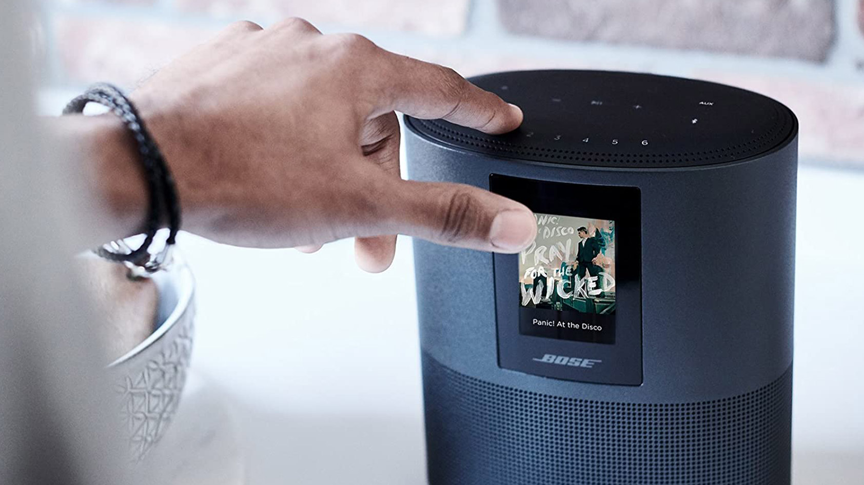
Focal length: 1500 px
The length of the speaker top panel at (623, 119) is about 17.3 centimetres.
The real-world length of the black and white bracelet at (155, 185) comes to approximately 6.8 centimetres.
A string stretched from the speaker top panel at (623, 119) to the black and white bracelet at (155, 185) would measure 22.7 centimetres.
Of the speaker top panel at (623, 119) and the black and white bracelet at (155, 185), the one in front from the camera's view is the black and white bracelet.
